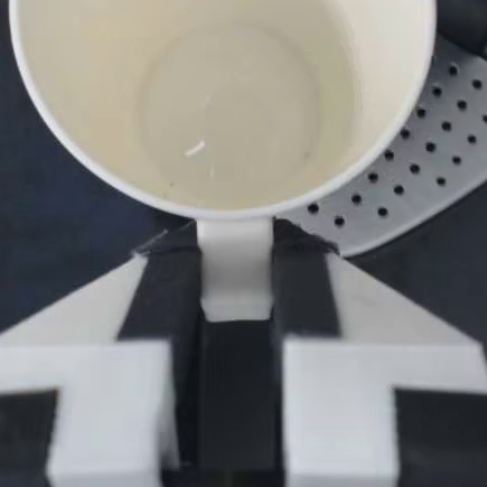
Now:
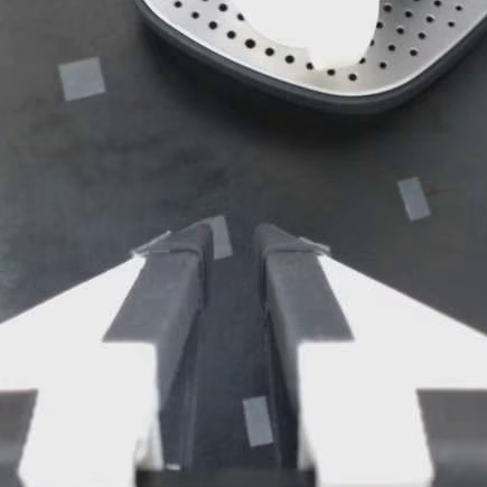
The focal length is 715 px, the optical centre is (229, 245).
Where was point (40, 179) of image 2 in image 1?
out of view
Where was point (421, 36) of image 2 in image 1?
[400, 187]
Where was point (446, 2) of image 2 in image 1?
[443, 149]
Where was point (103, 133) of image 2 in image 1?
out of view
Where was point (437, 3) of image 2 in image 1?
[432, 145]
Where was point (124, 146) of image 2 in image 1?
[4, 232]
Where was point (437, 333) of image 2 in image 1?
on the gripper
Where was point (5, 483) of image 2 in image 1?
on the gripper
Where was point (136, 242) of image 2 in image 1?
out of view
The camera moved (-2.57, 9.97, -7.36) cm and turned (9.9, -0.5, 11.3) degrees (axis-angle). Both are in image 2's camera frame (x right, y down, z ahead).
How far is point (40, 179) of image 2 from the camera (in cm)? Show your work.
Same point in image 1: out of view, so can't triangulate
Depth ≈ 32.1 cm
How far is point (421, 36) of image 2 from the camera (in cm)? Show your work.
Same point in image 1: (400, 187)
Lens distortion: small
With the camera's turn undone = (400, 187) rotated by (-9.9, 0.5, -11.3) degrees = (404, 277)
Parallax in y = 277 - 36 = 241 px
Pixels from centre = 277 - 245 = 32 px
Depth = (focal length · move down - pixels from centre · move ahead) / parallax = (715 · 9.97 - 32 · (-7.36)) / 241 = (7128.55 - (-235.52)) / 241 = 7364.07 / 241 = 30.6 cm
